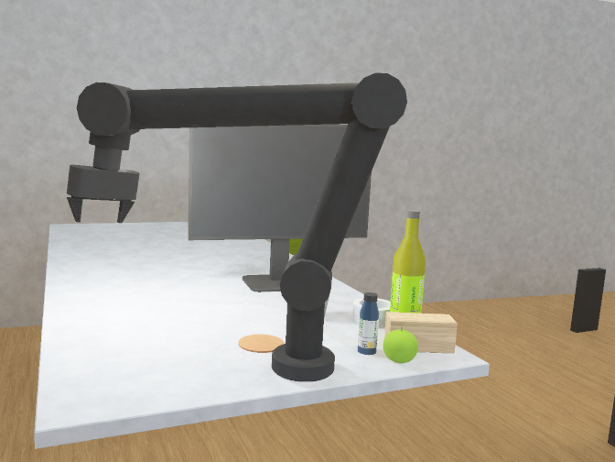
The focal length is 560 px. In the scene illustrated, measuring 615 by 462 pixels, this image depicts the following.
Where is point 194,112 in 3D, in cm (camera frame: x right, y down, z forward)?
(-20.8, -21.8, 102.0)

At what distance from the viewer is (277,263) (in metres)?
1.753

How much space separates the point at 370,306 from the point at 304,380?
23.5cm

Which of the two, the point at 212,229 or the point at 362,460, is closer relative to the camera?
the point at 212,229

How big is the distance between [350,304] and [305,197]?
37.3 centimetres

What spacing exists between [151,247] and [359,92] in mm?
1442

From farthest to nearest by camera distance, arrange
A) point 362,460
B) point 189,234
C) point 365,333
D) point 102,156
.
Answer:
1. point 362,460
2. point 189,234
3. point 365,333
4. point 102,156

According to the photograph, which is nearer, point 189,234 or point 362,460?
point 189,234

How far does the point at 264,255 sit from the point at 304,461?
2.800 feet

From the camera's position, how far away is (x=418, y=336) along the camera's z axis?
124.1 cm

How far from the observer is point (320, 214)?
3.418ft

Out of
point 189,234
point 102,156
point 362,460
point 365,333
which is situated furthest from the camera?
point 362,460

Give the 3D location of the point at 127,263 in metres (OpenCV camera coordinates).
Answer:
(-0.625, 0.113, 1.923)

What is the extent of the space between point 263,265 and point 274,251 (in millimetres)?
267

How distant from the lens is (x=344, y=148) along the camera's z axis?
1.022 m

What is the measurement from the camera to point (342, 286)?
1768mm

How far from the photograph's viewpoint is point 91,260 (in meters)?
1.936

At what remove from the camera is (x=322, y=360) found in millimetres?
1084

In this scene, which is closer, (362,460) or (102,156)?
(102,156)

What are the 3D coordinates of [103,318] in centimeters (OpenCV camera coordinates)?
(-50.1, 21.5, 135.9)

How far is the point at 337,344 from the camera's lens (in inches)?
50.03

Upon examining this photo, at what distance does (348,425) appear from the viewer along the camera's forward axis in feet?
8.348

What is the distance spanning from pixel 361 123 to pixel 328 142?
28.64 inches
